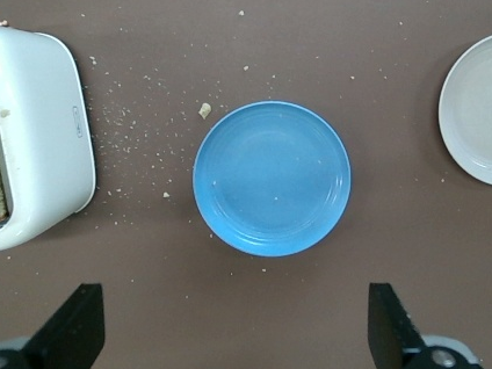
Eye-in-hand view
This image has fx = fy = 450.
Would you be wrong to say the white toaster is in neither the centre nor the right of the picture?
no
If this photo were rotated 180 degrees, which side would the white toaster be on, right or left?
right
